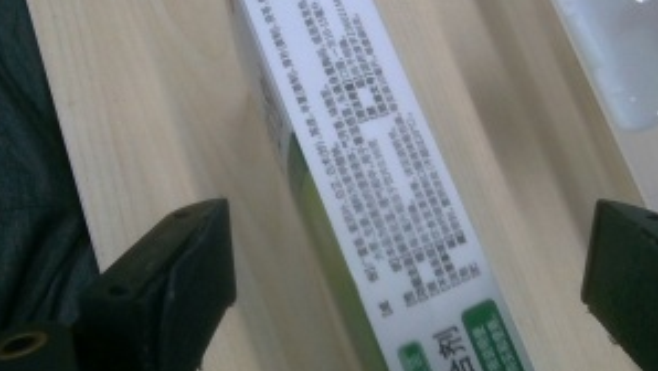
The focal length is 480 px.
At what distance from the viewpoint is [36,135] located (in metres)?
0.287

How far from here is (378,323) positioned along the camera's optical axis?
8.7 centimetres

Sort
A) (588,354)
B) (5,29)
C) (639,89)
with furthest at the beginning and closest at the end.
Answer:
(5,29) → (588,354) → (639,89)

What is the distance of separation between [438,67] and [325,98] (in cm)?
12.6

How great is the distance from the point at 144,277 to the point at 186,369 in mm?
18

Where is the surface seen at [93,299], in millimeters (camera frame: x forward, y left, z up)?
(65, 31, -15)

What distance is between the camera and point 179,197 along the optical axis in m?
0.186

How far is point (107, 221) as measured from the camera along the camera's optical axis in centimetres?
18.2

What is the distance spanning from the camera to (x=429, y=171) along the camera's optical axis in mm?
93

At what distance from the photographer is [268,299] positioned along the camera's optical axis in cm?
18.2

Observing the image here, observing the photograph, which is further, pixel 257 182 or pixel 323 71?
pixel 257 182

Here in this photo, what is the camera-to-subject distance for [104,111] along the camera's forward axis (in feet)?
0.622

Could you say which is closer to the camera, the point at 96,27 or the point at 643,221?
the point at 643,221

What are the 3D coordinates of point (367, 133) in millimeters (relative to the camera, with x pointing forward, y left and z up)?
(93, -8, 10)

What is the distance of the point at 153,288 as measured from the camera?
68 mm

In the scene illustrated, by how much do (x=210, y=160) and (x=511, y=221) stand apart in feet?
0.408

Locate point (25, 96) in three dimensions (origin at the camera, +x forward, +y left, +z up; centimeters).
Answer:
(29.3, 17.6, 5.2)

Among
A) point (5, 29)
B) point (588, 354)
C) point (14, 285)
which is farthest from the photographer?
point (5, 29)

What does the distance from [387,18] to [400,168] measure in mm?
134

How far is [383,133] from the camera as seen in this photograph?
9.3cm

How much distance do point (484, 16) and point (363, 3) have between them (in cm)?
13.5

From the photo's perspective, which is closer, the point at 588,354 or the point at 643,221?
the point at 643,221

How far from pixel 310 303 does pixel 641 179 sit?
155mm
